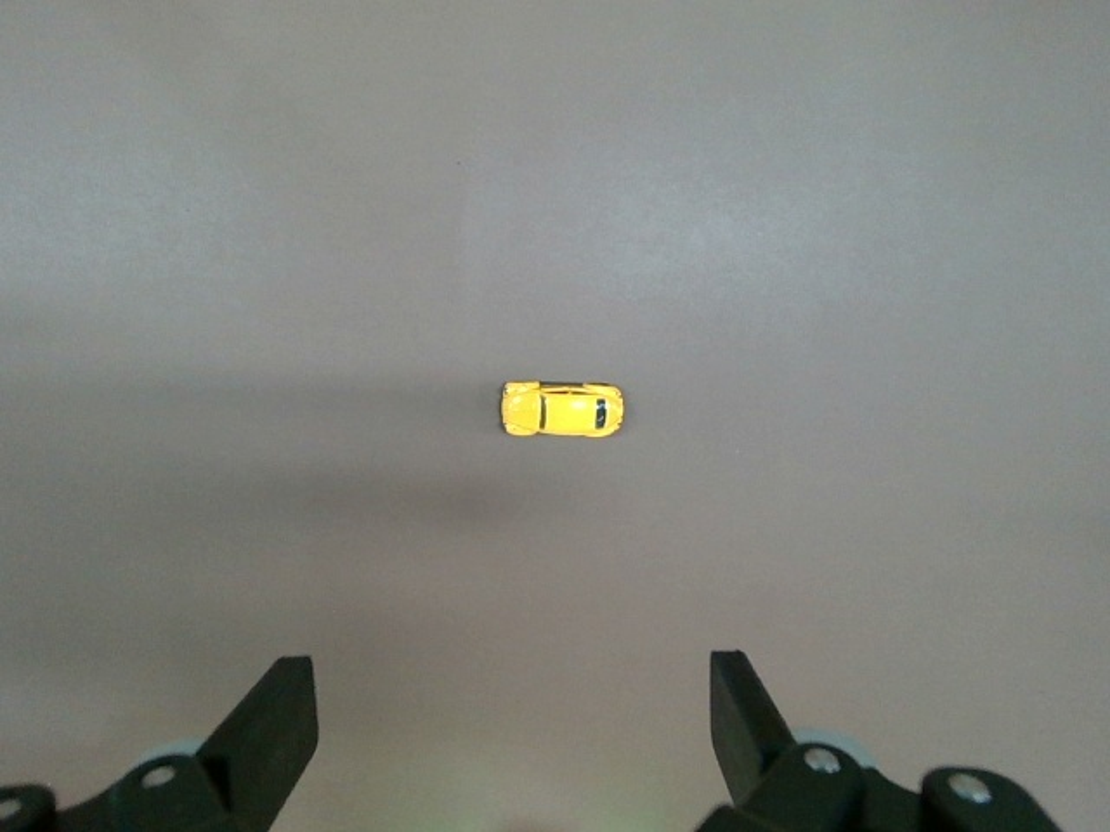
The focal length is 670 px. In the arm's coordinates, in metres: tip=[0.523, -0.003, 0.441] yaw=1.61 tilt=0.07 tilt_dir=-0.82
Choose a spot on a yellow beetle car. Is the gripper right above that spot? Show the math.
Yellow beetle car: pixel (561, 408)
Where the gripper would land: (567, 410)
Offset right in the picture ≈ -0.005 m
Offset up in the picture ≈ 0.002 m
Picture right, in the arm's axes = (cos(yaw), sin(yaw)) = (cos(1.61), sin(1.61)) = (-0.039, 0.999)
Picture up, in the arm's axes = (-sin(yaw), cos(yaw)) = (-0.999, -0.039)
Move = offset right × picture right + offset up × picture up = -0.005 × (-0.039, 0.999) + 0.002 × (-0.999, -0.039) = (-0.002, -0.005) m
Target = tip + move = (0.523, -0.003) + (-0.002, -0.005) = (0.521, -0.008) m
Length of the move = √((-0.002)² + (-0.005)²) = 0.005 m
Lined up (within 0.02 m)? 0.005 < 0.02, so yes
